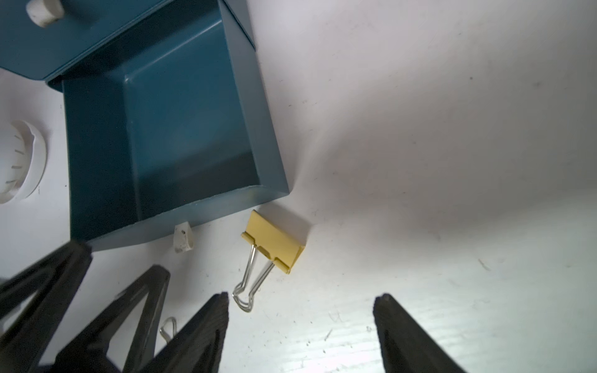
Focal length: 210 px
Query: Relative to where the hand is now, is the yellow clip located at (266, 237) left or right?
Result: Left
Query: 4 inches forward along the gripper axis — would that still leave it short of the yellow clip located at (266, 237)?
Result: No
